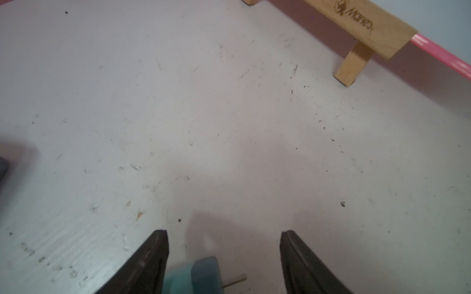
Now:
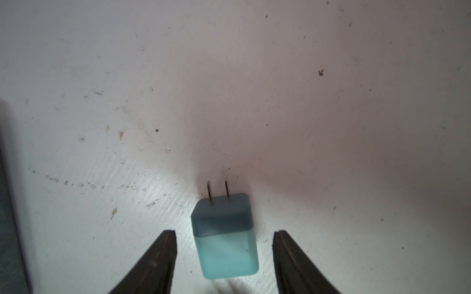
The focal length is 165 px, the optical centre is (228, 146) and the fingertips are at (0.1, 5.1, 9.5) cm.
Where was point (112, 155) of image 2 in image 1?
[118, 237]
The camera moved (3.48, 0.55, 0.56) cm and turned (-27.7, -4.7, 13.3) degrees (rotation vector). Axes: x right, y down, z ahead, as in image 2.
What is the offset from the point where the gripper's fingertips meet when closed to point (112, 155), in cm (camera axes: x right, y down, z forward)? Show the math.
In image 1: (118, 237)
Lens distortion: small
Corrected for the turn = (118, 237) rotated by (27.7, 4.7, -13.3) degrees = (162, 165)
Shift in x = 162 - 112 = 50 px
Pixels from centre = 162 - 228 = -66 px
Depth = (focal length × move right - pixels from centre × move ahead) / shift = (165 × 3.48 - (-66) × 0.56) / 50 = (574.2 - (-36.96)) / 50 = 611.16 / 50 = 12.2 cm
Right of the camera = (x - centre x) × depth / focal length = (112 - 228) × 12.2 / 165 = -8.6 cm
Down from the camera = (y - centre y) × depth / focal length = (155 - 146) × 12.2 / 165 = 0.7 cm
From the fingertips = (right, down, depth) - fingertips = (-8.6, 0.7, 12.2) - (0.1, 5.1, 9.5) = (-8.7, -4.4, 2.7) cm
Between the fingers? no
